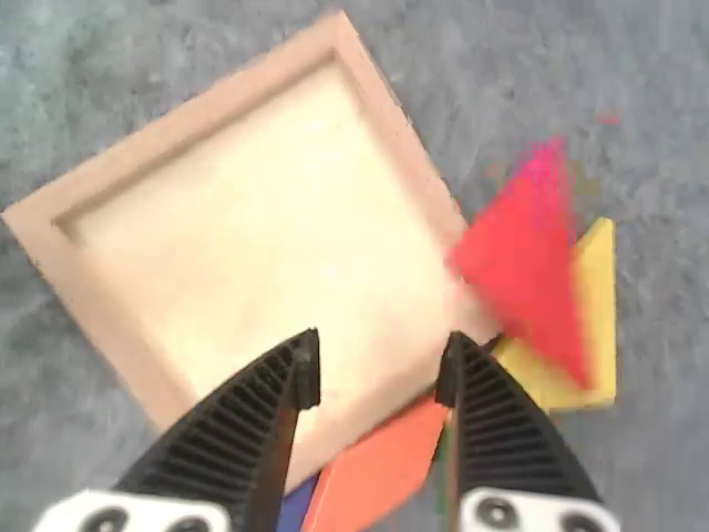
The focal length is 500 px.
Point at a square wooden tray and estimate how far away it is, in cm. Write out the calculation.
Position in the image: (279, 207)
Edge pixels: (171, 110), (365, 433)
Size in pixels = √((365 - 171)² + (433 - 110)²) = 377 px
True size ≈ 13.1 cm
Depth = focal length · true size / size in pixels = 500 · 13.1 / 377 = 17.4 cm
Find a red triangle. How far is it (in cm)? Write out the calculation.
Position in the image: (521, 235)
Edge pixels: (462, 275), (571, 263)
Size in pixels = √((571 - 462)² + (275 - 263)²) = 110 px
True size ≈ 4.4 cm
Depth = focal length · true size / size in pixels = 500 · 4.4 / 110 = 20.0 cm
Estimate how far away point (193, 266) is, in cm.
17.4
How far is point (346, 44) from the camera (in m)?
0.176
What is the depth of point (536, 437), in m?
0.089
